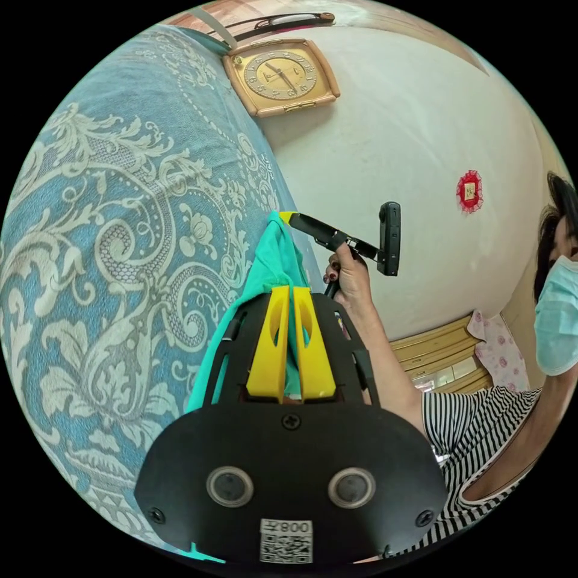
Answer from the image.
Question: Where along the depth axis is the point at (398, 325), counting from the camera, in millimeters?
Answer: 2145 millimeters

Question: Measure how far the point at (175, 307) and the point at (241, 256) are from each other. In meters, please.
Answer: 0.19 meters

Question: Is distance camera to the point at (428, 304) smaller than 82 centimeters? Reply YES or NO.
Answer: NO

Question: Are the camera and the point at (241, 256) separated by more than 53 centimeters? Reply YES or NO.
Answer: NO

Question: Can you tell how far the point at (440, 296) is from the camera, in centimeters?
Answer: 170 centimeters

